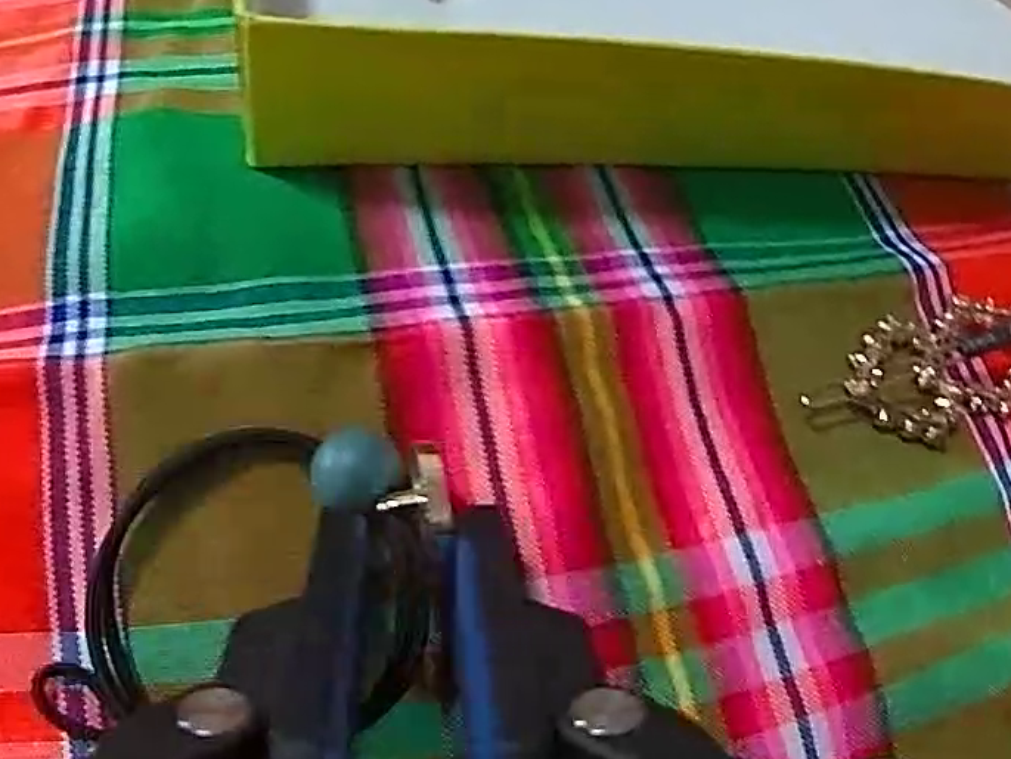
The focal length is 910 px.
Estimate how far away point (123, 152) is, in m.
0.166
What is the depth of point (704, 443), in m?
0.142
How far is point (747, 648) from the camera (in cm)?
12.2
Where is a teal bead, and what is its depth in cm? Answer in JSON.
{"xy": [356, 468], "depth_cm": 11.9}
